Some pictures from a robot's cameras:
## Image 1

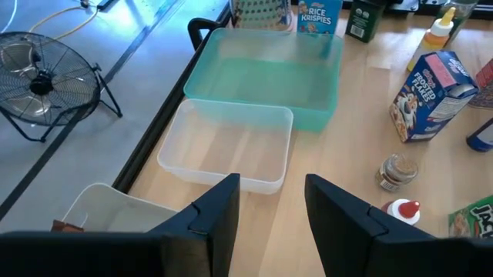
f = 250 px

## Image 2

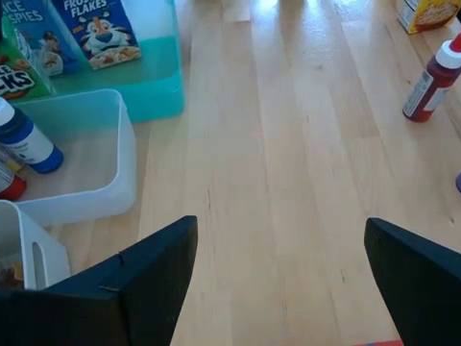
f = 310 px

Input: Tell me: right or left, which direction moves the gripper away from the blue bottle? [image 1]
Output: Left
